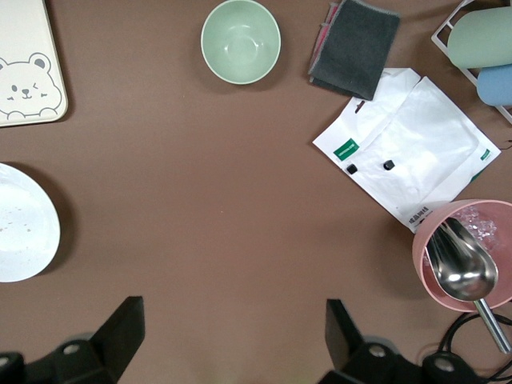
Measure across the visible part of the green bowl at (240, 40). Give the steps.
Real span ≈ 12.0 cm
Edges: (201, 42), (280, 42)
Span in the image = 280 - 201 = 79 px
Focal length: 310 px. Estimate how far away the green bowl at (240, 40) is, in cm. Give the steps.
Depth = focal length · real span / span in the image = 310 · 12.0 / 79 = 47.1 cm
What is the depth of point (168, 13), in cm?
50.4
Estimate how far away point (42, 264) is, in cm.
56.3
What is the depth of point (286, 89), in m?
0.533
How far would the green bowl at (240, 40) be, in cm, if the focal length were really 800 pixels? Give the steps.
Depth = focal length · real span / span in the image = 800 · 12.0 / 79 = 121.5 cm
